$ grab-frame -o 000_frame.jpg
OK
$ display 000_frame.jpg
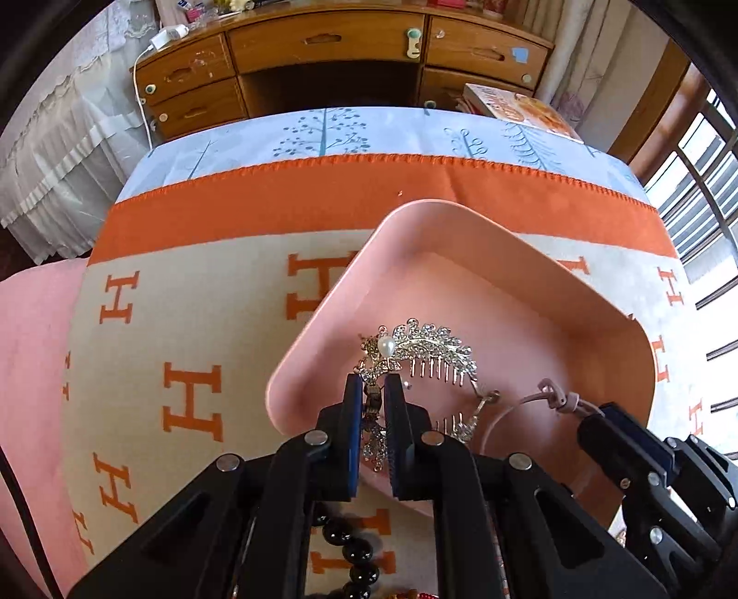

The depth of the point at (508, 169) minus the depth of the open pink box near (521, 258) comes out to 70 millimetres.
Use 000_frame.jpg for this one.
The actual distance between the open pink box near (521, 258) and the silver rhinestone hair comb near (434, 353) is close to 68 millimetres.
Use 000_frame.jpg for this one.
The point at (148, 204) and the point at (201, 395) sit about 194 millimetres from each other.
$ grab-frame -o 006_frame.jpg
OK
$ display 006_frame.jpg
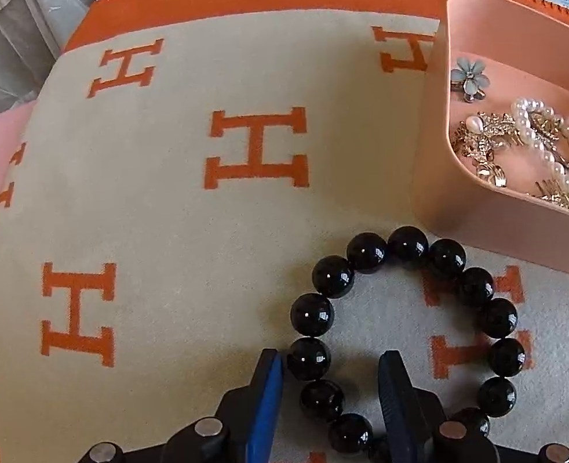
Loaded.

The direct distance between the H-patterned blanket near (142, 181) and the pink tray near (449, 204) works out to 132 millimetres.
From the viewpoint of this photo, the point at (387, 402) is 95 millimetres away.
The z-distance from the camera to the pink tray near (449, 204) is 112 millimetres.
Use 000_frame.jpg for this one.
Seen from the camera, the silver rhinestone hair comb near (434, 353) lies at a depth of 141 millimetres.
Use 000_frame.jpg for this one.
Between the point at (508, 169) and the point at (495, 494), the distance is 240 millimetres.
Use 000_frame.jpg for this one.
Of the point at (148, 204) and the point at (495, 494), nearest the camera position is the point at (495, 494).
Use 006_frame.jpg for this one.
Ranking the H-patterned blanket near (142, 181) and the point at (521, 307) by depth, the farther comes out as the H-patterned blanket near (142, 181).
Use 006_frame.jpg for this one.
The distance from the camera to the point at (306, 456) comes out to 110 millimetres.
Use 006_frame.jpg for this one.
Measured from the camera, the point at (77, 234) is 153 millimetres away.
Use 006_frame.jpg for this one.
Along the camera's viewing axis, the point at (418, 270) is 131 millimetres out.
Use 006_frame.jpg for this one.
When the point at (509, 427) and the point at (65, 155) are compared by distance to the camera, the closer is the point at (509, 427).
